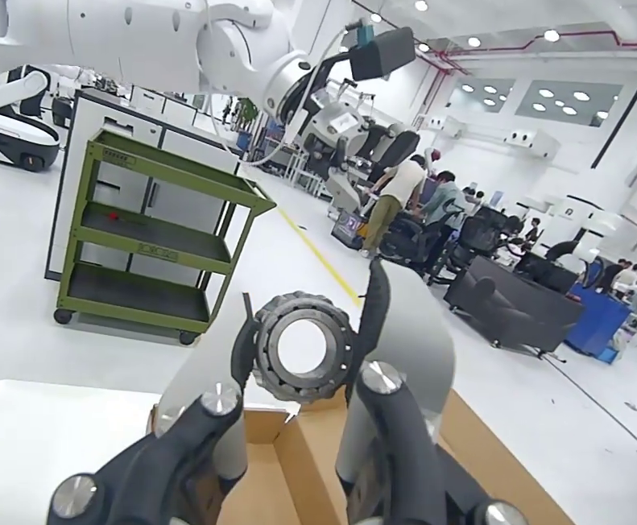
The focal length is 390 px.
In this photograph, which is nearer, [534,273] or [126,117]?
[126,117]

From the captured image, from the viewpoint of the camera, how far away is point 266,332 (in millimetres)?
117

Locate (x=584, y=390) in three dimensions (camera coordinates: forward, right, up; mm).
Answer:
(2942, 2034, -973)

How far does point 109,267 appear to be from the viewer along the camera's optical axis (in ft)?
5.49

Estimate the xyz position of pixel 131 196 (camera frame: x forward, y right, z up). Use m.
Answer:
(1.559, -0.784, 0.276)

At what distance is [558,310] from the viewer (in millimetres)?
2945

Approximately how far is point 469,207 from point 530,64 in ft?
11.47

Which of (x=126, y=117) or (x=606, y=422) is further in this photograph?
(x=606, y=422)

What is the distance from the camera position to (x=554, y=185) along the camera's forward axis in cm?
557.2

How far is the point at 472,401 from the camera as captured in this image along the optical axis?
6.977ft

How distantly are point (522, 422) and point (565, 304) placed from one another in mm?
1210

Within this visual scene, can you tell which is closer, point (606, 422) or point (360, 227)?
point (606, 422)

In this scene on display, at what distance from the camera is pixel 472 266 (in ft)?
10.69

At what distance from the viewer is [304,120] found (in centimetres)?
41.5

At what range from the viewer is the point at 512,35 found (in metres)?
5.72

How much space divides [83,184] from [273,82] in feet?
3.62

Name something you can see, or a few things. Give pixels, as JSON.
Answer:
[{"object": "bearing", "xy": [304, 354]}]

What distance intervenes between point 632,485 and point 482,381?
923 mm
